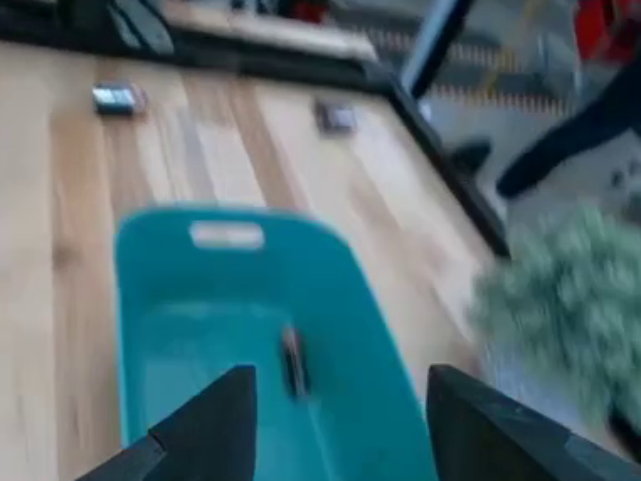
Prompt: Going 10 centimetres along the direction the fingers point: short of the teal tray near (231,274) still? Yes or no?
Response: yes

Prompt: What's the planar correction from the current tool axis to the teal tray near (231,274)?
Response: 4.9 centimetres left, then 5.9 centimetres down

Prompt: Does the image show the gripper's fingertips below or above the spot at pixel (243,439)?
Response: above

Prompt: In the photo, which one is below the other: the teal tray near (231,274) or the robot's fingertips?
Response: the robot's fingertips

